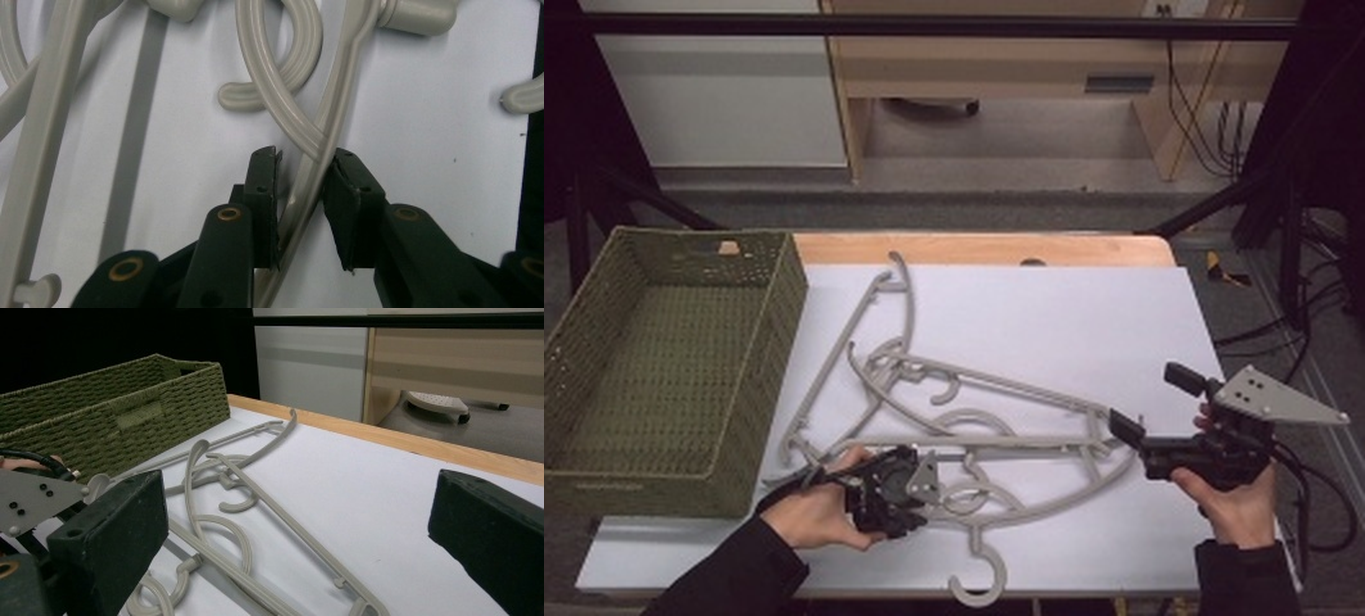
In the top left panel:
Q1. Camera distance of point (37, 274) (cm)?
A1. 11.7 cm

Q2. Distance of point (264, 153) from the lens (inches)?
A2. 3.6 in

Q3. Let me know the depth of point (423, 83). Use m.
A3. 0.112 m

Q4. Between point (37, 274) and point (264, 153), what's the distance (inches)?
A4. 4.4 in

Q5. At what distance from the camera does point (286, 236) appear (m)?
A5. 0.089 m

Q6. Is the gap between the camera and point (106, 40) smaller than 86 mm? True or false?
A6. false

